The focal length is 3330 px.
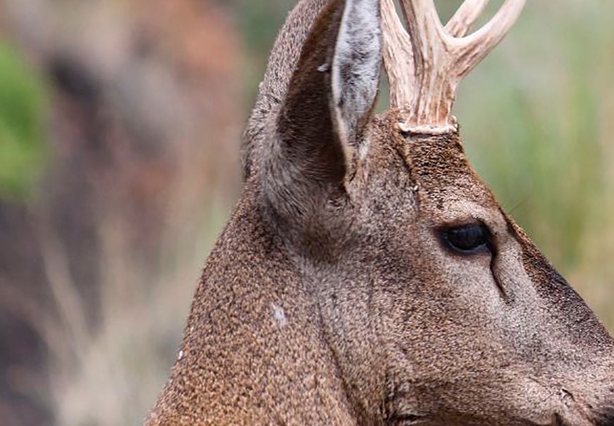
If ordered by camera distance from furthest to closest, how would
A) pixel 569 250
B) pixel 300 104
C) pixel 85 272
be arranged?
1. pixel 85 272
2. pixel 569 250
3. pixel 300 104

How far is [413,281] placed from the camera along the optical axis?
6519mm

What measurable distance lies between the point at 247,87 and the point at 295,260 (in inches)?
707

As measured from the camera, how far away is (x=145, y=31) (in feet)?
84.0

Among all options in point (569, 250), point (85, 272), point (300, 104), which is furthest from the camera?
point (85, 272)

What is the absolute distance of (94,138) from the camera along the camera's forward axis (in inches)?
857

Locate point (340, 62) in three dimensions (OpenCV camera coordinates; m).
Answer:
(0.06, -0.27, 6.04)

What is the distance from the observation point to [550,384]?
21.5ft

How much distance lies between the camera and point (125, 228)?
19833mm

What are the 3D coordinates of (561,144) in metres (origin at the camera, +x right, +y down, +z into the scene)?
(1.10, -0.30, 14.38)

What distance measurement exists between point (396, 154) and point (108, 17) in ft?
56.4

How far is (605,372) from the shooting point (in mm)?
6579

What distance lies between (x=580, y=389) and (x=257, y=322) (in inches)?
26.2

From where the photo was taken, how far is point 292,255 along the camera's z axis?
649 centimetres

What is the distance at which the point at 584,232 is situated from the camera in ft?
43.8

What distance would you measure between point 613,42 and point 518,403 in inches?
380

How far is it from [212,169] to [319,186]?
13844 millimetres

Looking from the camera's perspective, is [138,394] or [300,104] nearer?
[300,104]

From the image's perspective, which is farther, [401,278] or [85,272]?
[85,272]

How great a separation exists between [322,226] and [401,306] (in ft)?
0.80

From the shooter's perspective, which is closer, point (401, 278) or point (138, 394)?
point (401, 278)

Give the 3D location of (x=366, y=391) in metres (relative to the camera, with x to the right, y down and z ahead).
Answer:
(0.12, 0.35, 6.53)

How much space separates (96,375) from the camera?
1412 centimetres
